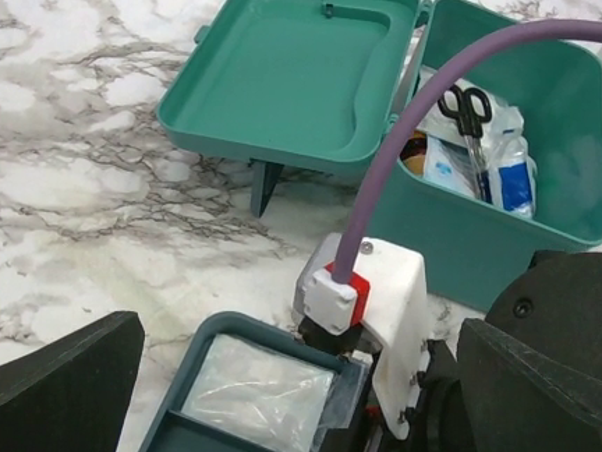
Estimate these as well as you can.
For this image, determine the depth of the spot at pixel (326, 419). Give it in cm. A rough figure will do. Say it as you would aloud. thirty-six centimetres
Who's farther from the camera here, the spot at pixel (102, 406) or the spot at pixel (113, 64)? the spot at pixel (113, 64)
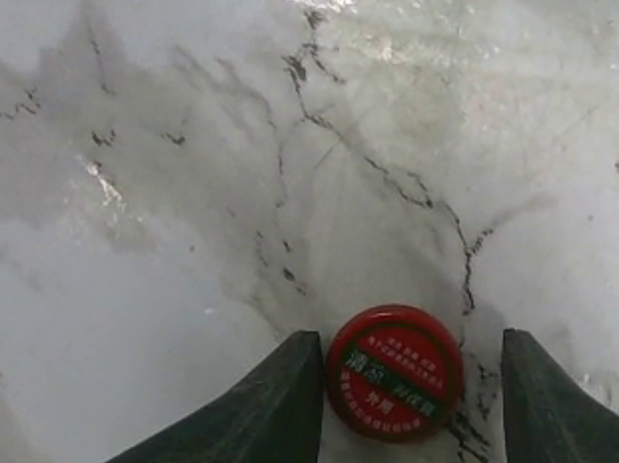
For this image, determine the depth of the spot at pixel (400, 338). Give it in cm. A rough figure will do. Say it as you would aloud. fifteen centimetres
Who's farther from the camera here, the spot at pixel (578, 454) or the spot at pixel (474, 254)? the spot at pixel (474, 254)
